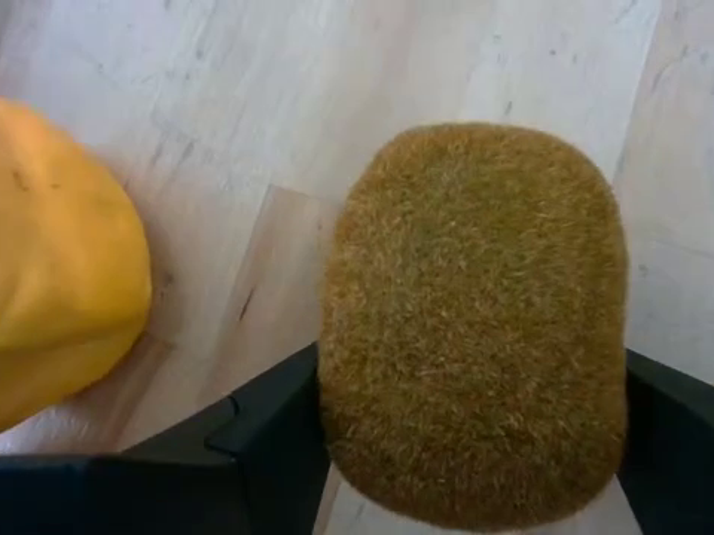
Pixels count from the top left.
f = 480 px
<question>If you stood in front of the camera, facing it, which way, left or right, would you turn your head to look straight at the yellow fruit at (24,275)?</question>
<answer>right</answer>
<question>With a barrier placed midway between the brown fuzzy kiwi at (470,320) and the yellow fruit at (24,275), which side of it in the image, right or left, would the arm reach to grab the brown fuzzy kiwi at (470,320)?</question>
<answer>right</answer>
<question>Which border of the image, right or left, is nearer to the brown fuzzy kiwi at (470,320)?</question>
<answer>right</answer>
